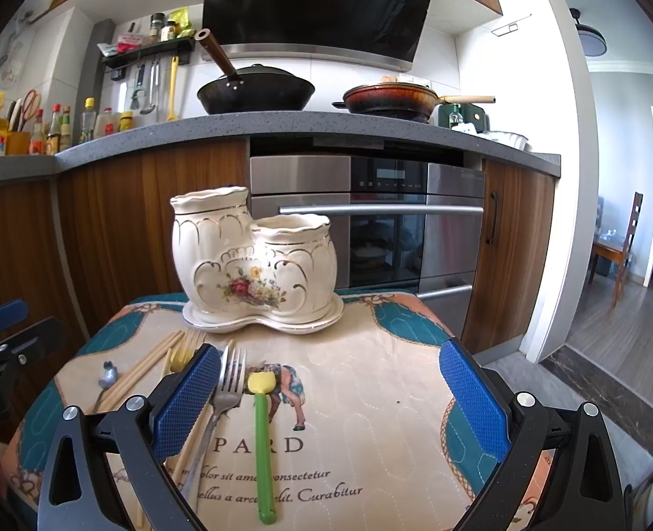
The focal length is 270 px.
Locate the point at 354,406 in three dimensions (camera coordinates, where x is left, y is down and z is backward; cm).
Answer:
(-2.1, 10.6, -18.5)

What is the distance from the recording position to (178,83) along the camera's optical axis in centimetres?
78.6

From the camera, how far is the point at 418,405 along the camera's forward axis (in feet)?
0.59

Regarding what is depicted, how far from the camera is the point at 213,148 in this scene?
44.6cm

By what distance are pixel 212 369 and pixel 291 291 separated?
149 mm

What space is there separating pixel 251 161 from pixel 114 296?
424 millimetres

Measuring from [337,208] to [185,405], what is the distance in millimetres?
462

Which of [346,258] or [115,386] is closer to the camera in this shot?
[115,386]

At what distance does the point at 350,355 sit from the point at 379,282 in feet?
1.30

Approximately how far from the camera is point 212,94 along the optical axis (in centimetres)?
58.3

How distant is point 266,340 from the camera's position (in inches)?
10.79

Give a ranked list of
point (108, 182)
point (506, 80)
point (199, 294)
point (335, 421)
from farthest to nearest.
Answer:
1. point (506, 80)
2. point (108, 182)
3. point (199, 294)
4. point (335, 421)

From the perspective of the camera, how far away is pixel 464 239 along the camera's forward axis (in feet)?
2.15

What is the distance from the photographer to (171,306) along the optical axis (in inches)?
12.90

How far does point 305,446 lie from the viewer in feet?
0.49

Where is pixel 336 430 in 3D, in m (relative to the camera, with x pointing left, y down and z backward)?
(-0.006, 0.114, -0.164)

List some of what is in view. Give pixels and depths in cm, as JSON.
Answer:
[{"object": "red pan", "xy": [392, 98], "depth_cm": 67.8}, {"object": "silver fork", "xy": [227, 387], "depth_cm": 20.3}, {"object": "steel oven", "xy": [366, 224], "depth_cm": 57.3}, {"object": "white ceramic two-pot utensil holder", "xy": [256, 259], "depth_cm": 24.6}, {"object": "green-handled yellow spatula", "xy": [262, 445], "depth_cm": 14.8}]

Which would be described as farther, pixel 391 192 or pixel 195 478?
pixel 391 192
